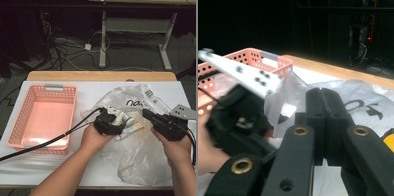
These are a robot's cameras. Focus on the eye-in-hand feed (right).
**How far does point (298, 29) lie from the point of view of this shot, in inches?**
Roughly 60.4in from the viewpoint.

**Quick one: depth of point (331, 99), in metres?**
Roughly 0.097m from the viewpoint.

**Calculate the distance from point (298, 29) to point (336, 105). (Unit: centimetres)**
It comes to 156.3cm.

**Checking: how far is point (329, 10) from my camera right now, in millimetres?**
Somewhere near 1213mm.

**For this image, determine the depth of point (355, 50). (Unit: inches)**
The depth is 73.0in.

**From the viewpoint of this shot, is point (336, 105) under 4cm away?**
no

